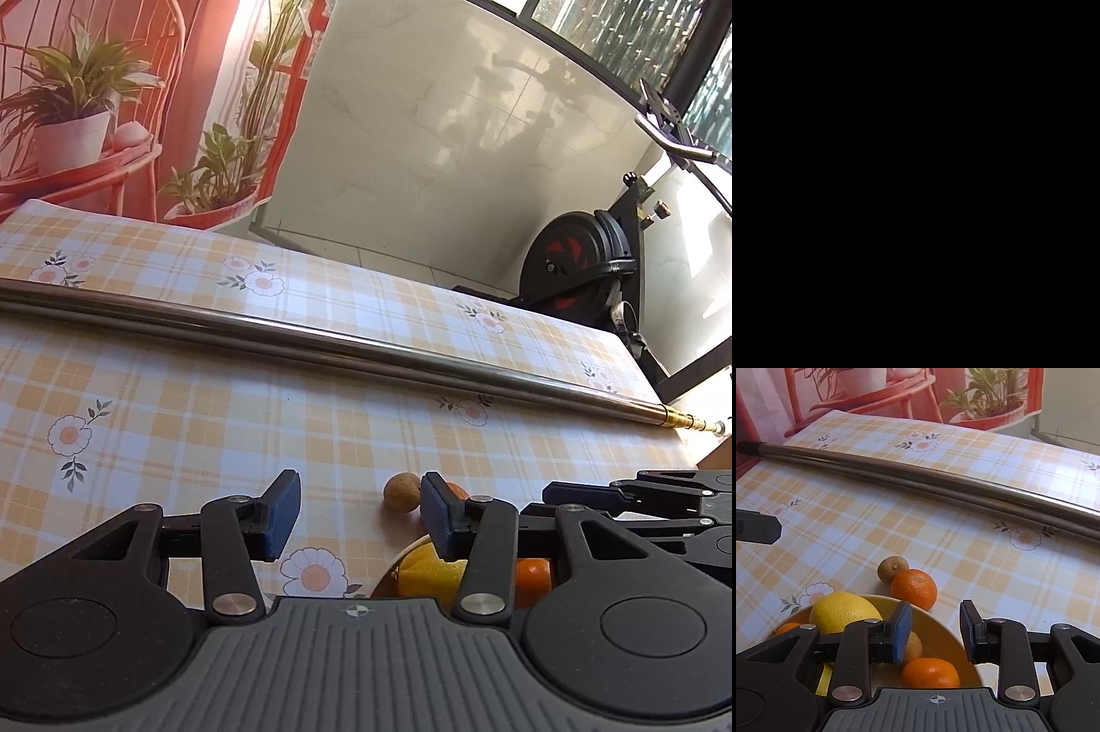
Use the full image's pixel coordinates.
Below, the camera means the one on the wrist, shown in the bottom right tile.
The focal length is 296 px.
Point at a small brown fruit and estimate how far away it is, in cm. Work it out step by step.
Pixel: (891, 568)
Edges: (879, 577), (903, 558)
Span in the image = √((903 − 879)² + (577 − 558)²) = 31 px
Real span ≈ 2.7 cm
Distance from the camera = focal length × real span ÷ span in the image = 296 × 2.7 ÷ 31 = 25.8 cm
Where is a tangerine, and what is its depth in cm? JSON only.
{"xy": [914, 589], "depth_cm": 22.2}
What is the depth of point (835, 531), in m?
0.323
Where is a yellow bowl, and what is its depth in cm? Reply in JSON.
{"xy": [944, 635], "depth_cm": 19.6}
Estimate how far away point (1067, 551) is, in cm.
25.8
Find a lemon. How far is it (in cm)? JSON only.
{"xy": [843, 612], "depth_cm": 18.3}
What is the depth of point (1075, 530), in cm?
25.9
